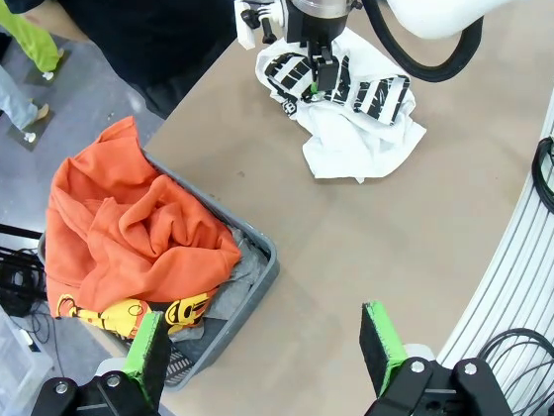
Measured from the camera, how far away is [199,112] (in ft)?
2.02

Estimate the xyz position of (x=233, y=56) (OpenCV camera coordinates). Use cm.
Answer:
(-8.1, -28.9, 64.2)

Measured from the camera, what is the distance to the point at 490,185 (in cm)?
50.6

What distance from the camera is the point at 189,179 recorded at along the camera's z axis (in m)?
0.58

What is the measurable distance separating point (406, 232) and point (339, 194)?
0.12m

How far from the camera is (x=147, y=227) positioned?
419 millimetres

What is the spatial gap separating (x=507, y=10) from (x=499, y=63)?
0.611ft

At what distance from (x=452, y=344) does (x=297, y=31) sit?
58.6 cm

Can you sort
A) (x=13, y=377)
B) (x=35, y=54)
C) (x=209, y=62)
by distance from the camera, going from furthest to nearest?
1. (x=35, y=54)
2. (x=13, y=377)
3. (x=209, y=62)

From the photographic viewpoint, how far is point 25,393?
1295 mm

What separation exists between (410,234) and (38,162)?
202.7 centimetres

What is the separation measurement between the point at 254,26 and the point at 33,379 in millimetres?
1817

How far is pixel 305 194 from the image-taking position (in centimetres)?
54.7

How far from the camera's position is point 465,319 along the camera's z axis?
584 millimetres

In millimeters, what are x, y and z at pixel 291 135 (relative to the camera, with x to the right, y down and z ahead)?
(24, -119, 577)

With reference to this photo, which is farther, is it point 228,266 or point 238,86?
point 238,86

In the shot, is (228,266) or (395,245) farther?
(395,245)

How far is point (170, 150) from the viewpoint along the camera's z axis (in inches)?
23.83

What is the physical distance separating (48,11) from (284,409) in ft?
2.69

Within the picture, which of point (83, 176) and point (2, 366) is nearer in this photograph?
point (83, 176)

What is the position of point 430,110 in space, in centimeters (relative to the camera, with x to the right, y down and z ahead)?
(26.2, -16.4, 55.4)

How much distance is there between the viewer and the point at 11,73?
6.711ft

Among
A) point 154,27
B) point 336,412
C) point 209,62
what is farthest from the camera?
point 209,62
